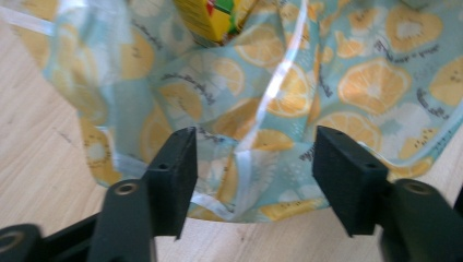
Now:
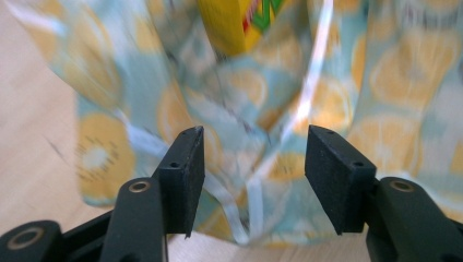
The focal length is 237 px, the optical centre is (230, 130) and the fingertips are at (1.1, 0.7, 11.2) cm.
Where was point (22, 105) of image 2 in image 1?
[27, 103]
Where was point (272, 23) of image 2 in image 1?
[237, 7]
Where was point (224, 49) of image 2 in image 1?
[198, 32]
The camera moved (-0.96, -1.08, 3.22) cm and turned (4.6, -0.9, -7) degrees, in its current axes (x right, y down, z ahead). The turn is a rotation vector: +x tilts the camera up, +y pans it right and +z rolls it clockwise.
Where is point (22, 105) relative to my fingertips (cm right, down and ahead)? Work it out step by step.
In image 1: (27, 103)
Lens distortion: small
Without the rotation = (27, 103) rotated by (-4.6, 0.9, 7) degrees = (39, 99)
Parallax in x = 39 - 22 = 17 px
Pixels from centre = 39 - 230 = -191 px
Depth = (focal length * move right - pixels from centre * move ahead) / parallax = (237 * (-0.96) - (-191) * 3.22) / 17 = (-227.52 - (-615.02)) / 17 = 387.5 / 17 = 22.8 cm
Right of the camera ≈ -20.2 cm
Down from the camera ≈ -2.5 cm
Offset = (right, down, depth) - fingertips = (-20.2, -2.5, 22.8) - (1.1, 0.7, 11.2) = (-21.3, -3.2, 11.6) cm
Between the fingers? no
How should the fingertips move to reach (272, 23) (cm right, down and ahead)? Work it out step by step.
In image 1: (237, 7)
Lens distortion: small
Without the rotation = (237, 7) rotated by (-4.6, 0.9, 7) degrees = (254, 32)
Parallax in x = 254 - 272 = -18 px
Pixels from centre = 254 - 230 = 24 px
Depth = (focal length * move right - pixels from centre * move ahead) / parallax = (237 * (-0.96) - 24 * 3.22) / (-18) = (-227.52 - 77.28) / (-18) = -304.8 / (-18) = 16.9 cm
Right of the camera = (x - centre x) * depth / focal length = (272 - 230) * 16.9 / 237 = 3.0 cm
Down from the camera = (y - centre y) * depth / focal length = (23 - 130) * 16.9 / 237 = -7.6 cm
Offset = (right, down, depth) - fingertips = (3.0, -7.6, 16.9) - (1.1, 0.7, 11.2) = (1.9, -8.3, 5.7) cm
Between the fingers? no
